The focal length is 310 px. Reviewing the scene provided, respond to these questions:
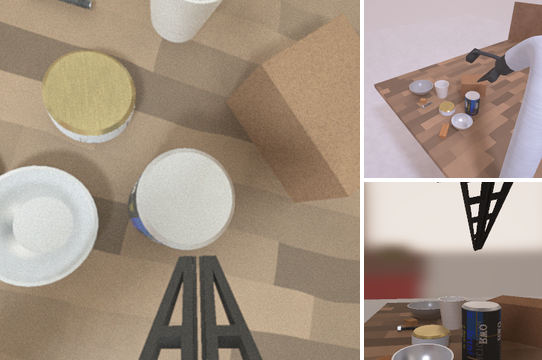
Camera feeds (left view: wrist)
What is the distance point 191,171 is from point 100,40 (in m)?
0.205

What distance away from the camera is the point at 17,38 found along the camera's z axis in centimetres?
32.1

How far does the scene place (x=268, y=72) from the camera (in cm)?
27.6

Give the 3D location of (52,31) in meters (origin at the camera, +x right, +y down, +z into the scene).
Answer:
(-0.132, -0.155, 0.330)

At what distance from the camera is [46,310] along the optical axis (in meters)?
0.294

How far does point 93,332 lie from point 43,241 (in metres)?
0.098

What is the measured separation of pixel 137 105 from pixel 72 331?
0.232m

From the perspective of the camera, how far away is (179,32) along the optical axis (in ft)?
1.099

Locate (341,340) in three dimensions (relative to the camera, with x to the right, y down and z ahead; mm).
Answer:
(184, 183, 354)

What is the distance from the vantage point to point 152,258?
0.321 metres

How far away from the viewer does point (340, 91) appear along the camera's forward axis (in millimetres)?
291

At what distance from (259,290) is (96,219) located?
0.192 meters

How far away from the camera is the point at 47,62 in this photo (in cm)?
32.5

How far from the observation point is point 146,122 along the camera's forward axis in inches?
13.34

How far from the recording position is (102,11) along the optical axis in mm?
345

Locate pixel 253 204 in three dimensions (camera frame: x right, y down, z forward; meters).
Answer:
(0.084, 0.028, 0.353)
